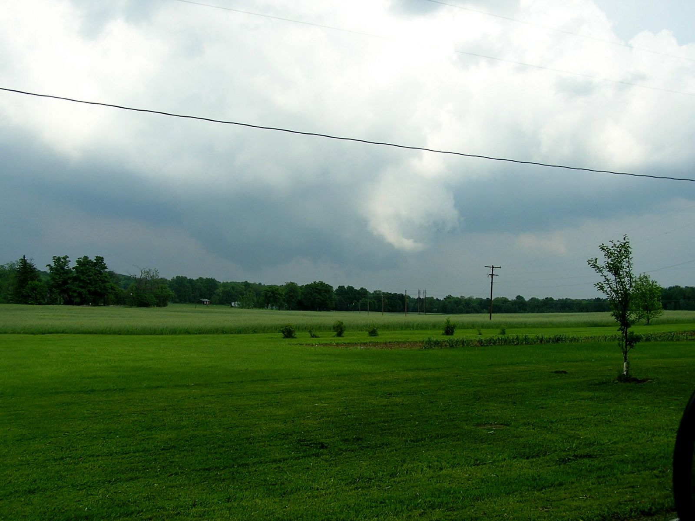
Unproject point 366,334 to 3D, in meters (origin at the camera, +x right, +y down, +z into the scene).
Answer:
(1.74, 6.71, 48.69)

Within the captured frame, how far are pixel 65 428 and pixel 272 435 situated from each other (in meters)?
4.19

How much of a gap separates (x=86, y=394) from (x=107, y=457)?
272 inches

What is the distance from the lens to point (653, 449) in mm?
8211

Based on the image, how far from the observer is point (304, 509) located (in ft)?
20.3

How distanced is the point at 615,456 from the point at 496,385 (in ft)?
24.6

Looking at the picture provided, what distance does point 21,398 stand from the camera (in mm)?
13820

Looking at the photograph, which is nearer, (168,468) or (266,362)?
(168,468)

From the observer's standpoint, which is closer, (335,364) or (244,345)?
(335,364)

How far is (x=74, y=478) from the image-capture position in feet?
24.4

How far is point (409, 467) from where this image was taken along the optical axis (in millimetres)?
7656

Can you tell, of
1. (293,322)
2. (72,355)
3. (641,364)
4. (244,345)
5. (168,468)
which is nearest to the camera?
(168,468)

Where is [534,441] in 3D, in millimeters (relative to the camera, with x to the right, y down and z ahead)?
(3075, 2975, 8867)

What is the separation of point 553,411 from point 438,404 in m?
2.47

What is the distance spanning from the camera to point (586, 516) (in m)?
5.72

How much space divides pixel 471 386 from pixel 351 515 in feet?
33.2

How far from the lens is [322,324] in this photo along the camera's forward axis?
190 feet

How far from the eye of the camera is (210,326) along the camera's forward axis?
53.8 m

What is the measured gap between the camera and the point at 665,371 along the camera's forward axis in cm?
1803

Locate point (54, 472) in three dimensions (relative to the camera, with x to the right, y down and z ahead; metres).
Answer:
(-4.16, 3.02, 7.69)

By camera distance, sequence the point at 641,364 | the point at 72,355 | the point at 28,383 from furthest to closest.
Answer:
the point at 72,355, the point at 641,364, the point at 28,383

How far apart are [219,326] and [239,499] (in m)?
48.5

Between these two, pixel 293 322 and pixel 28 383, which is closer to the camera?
pixel 28 383
